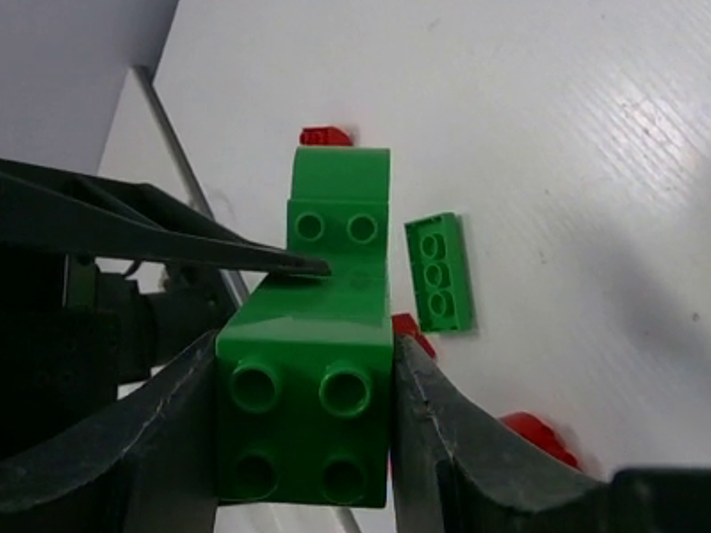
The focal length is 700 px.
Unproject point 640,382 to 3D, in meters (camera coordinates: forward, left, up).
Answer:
(0.304, -0.122, -0.050)

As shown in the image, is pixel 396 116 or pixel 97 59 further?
pixel 97 59

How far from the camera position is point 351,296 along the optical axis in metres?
0.16

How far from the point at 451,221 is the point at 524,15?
10.9 cm

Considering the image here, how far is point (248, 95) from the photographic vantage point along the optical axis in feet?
1.79

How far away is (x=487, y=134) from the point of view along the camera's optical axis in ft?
1.18

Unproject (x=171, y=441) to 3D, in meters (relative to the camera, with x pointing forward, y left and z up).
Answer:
(0.092, 0.024, -0.023)

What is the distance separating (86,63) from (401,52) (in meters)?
0.42

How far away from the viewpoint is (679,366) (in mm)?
290

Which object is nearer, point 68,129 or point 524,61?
point 524,61

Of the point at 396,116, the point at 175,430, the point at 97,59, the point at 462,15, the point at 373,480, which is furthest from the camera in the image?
the point at 97,59

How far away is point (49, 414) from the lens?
19.4cm

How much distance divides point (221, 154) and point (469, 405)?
0.52m

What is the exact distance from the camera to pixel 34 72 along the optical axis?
67.5cm

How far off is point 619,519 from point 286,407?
97 mm

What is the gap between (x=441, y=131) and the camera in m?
0.38

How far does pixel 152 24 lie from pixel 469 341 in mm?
498

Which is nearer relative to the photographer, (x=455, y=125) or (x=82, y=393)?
(x=82, y=393)

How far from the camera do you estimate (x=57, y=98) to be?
2.338 ft

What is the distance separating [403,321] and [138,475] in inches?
13.40

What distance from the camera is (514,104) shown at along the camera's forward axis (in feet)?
1.12

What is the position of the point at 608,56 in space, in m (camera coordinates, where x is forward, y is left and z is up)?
(0.301, -0.108, 0.090)

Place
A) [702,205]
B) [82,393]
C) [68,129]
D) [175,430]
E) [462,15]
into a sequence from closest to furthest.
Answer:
1. [175,430]
2. [82,393]
3. [702,205]
4. [462,15]
5. [68,129]
